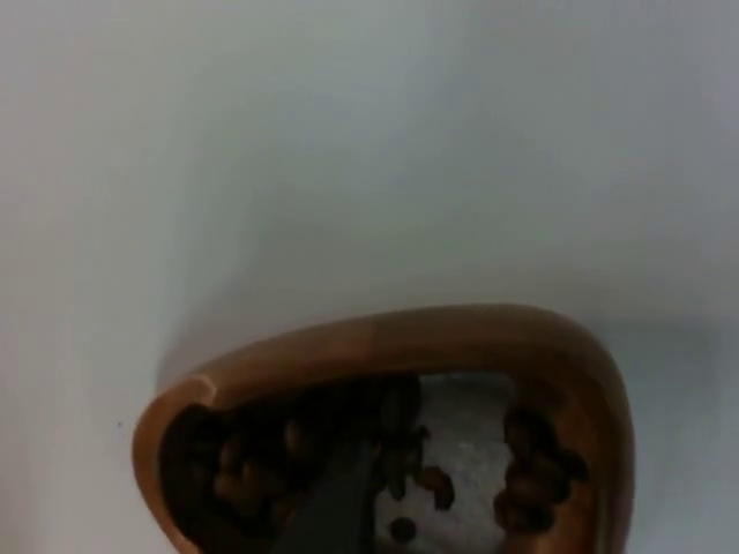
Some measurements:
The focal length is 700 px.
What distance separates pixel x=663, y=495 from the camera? 15.3cm
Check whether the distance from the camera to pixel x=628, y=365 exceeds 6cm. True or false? true
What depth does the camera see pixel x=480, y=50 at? 14.6cm
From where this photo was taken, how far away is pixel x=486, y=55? 14.6cm
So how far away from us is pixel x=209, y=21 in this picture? 15.0cm
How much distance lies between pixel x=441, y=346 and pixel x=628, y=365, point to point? 4.6cm
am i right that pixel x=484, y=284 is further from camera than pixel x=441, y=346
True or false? true
